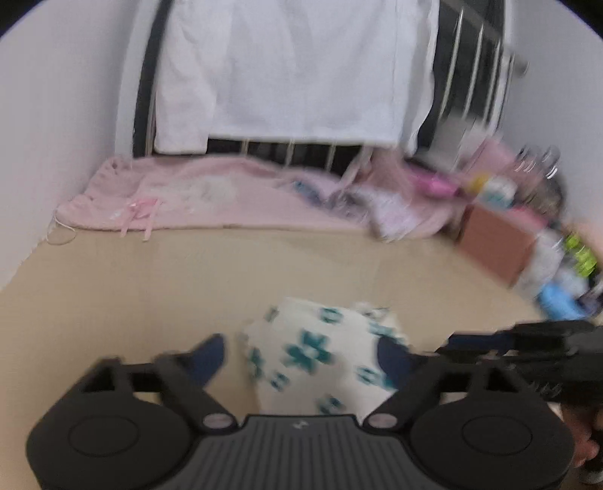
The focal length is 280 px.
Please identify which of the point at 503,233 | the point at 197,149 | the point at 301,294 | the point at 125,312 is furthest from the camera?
the point at 197,149

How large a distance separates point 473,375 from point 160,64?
77.8 cm

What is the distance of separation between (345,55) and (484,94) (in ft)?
2.38

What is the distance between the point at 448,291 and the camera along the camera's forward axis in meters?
0.43

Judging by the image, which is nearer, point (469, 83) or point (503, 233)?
point (503, 233)

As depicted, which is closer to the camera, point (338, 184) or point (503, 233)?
point (503, 233)

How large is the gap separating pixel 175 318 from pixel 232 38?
2.161 ft

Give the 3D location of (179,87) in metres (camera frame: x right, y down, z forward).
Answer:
(-0.286, -0.435, 0.508)

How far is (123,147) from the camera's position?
26.54 inches

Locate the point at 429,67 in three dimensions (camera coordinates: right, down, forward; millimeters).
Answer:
(403, -651, 644)

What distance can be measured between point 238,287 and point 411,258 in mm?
348

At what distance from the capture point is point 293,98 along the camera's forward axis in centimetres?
63.7

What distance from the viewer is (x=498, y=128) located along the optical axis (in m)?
0.94

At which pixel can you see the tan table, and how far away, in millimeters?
(151, 287), 301 millimeters

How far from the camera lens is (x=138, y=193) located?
484mm

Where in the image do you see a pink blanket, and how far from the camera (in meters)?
(196, 200), 0.495 meters

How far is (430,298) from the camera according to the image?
1.313 feet

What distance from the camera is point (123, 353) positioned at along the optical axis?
0.694 ft

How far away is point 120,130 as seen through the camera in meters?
0.64

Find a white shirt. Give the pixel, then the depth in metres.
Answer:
(294, 68), 0.592 metres

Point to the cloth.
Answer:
[320, 362]
